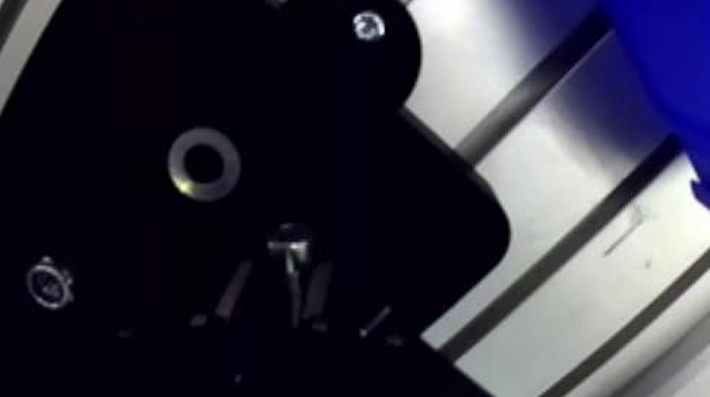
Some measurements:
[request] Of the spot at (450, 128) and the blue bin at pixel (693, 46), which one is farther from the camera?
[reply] the spot at (450, 128)
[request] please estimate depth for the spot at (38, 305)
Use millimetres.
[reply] 185 millimetres
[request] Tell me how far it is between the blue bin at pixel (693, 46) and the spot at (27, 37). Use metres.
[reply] 0.19 metres
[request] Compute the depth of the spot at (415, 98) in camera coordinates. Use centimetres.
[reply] 17 centimetres
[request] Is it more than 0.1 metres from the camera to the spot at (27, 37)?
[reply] yes
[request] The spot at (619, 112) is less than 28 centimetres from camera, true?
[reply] yes
